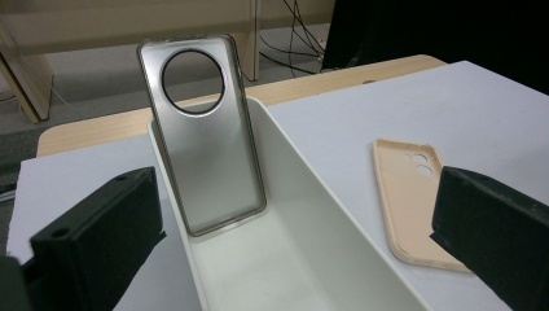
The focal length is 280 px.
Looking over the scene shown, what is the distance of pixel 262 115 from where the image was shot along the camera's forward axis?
0.25 meters

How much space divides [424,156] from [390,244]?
155 millimetres

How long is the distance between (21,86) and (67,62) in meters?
0.73

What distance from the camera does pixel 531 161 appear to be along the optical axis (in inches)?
14.39

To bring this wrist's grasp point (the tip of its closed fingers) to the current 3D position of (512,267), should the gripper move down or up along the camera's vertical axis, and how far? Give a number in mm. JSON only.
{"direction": "down", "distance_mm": 20}

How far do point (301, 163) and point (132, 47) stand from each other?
2.47 m

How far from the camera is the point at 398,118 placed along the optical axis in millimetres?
422

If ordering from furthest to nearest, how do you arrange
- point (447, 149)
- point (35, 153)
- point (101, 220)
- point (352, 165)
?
point (35, 153), point (447, 149), point (352, 165), point (101, 220)

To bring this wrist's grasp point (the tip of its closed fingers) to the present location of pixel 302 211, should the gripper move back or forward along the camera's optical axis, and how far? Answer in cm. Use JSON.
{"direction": "forward", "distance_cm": 10.8}

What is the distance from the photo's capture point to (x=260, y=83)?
1811 millimetres

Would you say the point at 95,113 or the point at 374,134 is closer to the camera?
the point at 374,134

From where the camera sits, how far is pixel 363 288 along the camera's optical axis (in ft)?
0.57

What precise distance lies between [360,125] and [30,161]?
0.41 meters

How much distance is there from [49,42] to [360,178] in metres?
1.60

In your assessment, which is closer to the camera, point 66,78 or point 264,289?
point 264,289

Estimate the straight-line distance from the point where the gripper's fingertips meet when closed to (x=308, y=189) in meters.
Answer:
0.09

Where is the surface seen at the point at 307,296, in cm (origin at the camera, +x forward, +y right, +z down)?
(21.8, 2.7, 11.0)

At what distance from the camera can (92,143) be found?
376mm

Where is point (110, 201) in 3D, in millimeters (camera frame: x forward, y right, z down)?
(67, -39, 11)

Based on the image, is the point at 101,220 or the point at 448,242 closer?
the point at 101,220

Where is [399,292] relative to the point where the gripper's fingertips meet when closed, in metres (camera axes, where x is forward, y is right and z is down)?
(0.031, 0.054, 0.064)

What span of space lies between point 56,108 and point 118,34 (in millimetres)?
581

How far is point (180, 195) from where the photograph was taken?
0.785 ft

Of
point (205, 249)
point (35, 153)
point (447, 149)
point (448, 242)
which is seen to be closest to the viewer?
point (448, 242)

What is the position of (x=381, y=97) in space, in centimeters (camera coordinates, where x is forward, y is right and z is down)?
(46.6, 18.1, -9.5)

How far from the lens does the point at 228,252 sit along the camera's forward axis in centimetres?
24.1

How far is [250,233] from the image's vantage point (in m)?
0.26
